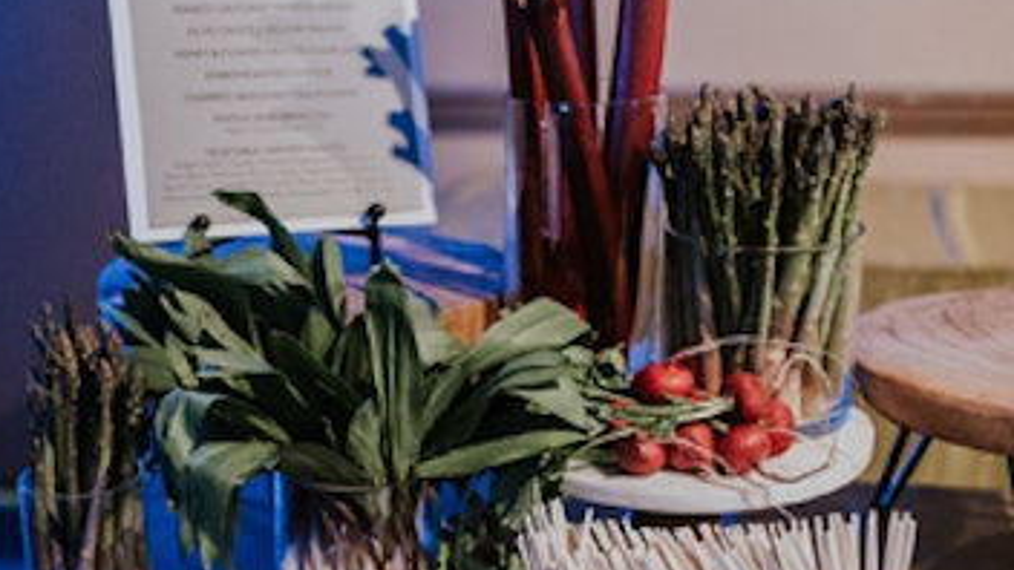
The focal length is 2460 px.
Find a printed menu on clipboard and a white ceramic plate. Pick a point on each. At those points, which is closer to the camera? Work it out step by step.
Printed menu on clipboard: pixel (263, 35), depth ≈ 187.4 cm
White ceramic plate: pixel (736, 493), depth ≈ 150.5 cm
Depths: 150.5 < 187.4
Answer: white ceramic plate
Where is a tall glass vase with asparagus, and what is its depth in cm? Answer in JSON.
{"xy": [87, 505], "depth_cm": 146.4}
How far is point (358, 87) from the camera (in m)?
1.888
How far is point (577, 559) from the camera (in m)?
1.409
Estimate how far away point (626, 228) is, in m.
1.770
